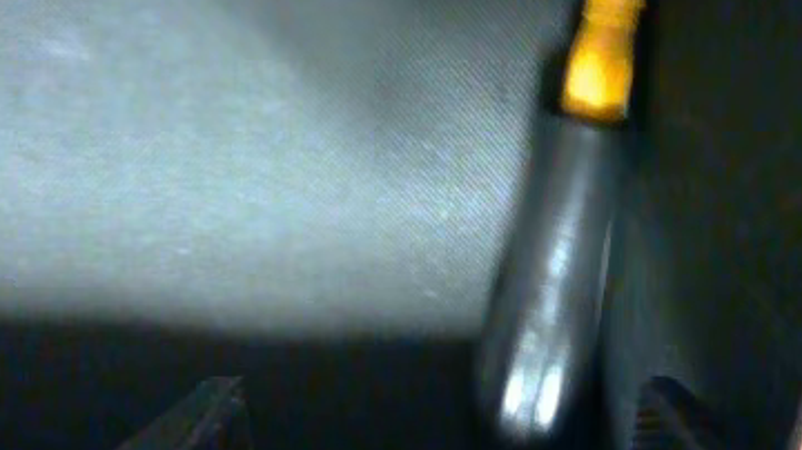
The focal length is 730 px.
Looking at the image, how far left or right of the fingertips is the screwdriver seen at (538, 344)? Right 0.8 in.
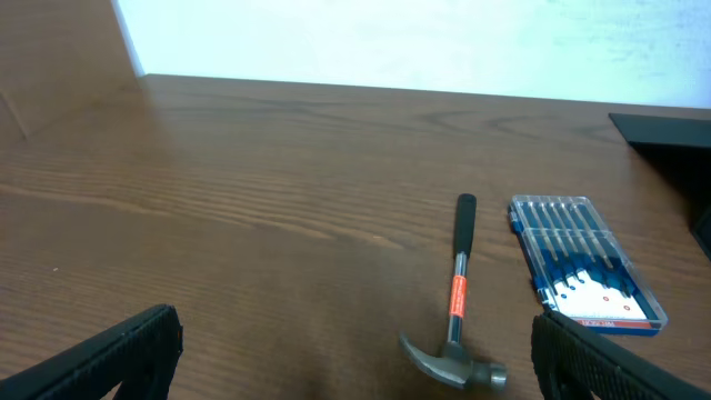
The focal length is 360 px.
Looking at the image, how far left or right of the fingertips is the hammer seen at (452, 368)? Right 2.2 in.
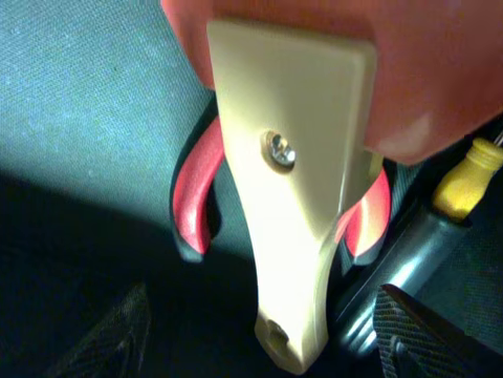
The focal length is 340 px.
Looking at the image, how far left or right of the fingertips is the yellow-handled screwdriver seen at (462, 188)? Right 2.4 in.
